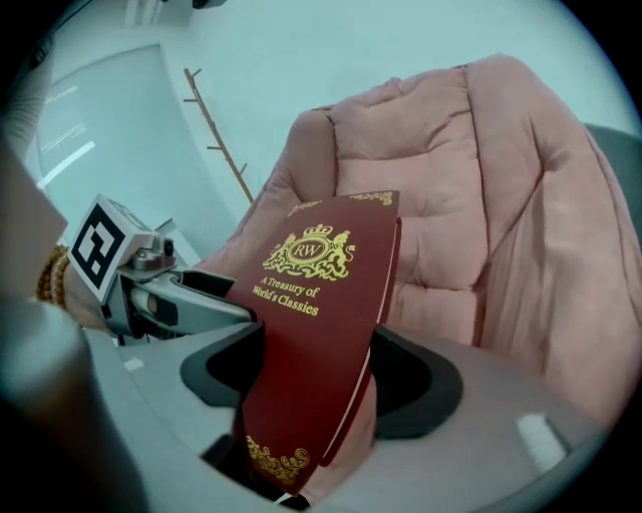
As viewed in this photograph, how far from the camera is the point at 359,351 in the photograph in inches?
2.79

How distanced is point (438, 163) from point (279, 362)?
38.5 cm

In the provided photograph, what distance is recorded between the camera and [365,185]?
0.333 meters

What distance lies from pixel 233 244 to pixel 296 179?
22.3cm

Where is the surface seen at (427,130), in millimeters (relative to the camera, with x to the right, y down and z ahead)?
(220, -246, 218)

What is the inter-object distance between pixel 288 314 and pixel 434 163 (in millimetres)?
361

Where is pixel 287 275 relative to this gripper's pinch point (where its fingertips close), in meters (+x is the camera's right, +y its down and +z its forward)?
(-0.019, -0.034, 0.014)

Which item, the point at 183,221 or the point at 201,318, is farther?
the point at 183,221

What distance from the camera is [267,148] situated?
78.8 cm

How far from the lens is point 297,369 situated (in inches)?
2.94

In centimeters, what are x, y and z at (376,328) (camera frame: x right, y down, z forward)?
(3.0, 4.0, 7.2)

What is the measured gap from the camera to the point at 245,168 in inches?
35.81

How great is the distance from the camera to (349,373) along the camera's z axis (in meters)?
0.065

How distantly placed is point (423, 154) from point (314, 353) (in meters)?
0.394

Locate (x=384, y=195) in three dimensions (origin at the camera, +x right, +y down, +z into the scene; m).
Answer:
(0.062, -0.053, 0.132)

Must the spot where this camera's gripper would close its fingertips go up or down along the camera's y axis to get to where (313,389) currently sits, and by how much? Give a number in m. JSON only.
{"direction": "down", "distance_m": 0.020}

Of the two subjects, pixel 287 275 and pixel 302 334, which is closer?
pixel 302 334

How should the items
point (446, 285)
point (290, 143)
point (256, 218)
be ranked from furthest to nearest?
1. point (290, 143)
2. point (256, 218)
3. point (446, 285)

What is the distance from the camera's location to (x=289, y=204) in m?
0.359

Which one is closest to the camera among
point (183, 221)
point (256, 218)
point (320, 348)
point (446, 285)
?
point (320, 348)

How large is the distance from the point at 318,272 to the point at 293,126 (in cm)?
49.4

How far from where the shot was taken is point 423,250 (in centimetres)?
25.1

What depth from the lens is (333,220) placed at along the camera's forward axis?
0.135 meters

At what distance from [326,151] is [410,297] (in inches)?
16.04

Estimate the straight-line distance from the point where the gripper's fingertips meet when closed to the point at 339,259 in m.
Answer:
0.053

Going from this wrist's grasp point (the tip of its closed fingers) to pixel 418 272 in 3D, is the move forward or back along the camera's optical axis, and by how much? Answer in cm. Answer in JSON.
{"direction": "forward", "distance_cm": 15.2}

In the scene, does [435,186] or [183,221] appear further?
[183,221]
